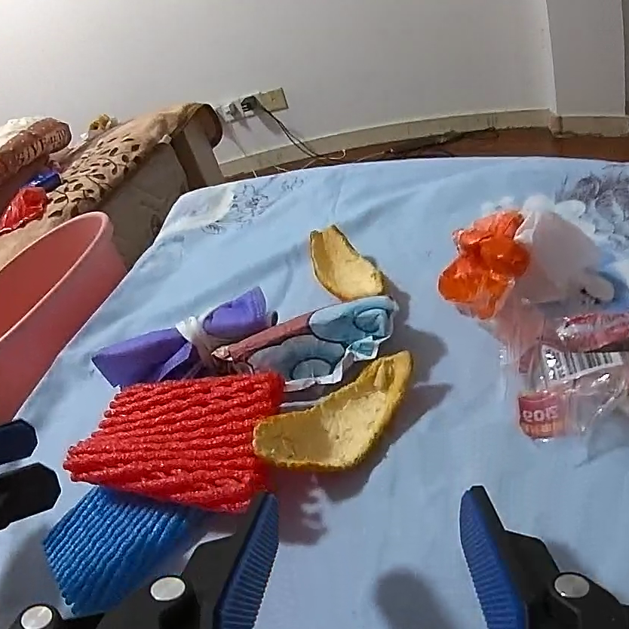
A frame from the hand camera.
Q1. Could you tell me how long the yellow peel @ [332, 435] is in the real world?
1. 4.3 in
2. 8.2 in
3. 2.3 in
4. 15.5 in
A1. 3.

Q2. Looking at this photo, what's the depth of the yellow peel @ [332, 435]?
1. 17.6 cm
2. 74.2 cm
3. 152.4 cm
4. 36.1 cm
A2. 1.

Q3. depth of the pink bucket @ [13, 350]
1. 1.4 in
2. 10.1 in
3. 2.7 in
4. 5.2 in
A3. 2.

